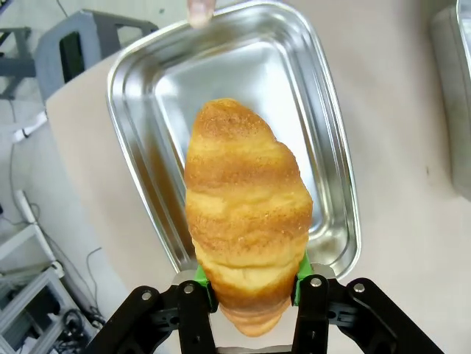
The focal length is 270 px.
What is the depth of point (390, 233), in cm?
21.7
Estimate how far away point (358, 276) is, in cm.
23.4
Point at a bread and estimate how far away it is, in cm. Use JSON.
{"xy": [249, 202], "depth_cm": 10.3}
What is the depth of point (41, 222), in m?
1.318
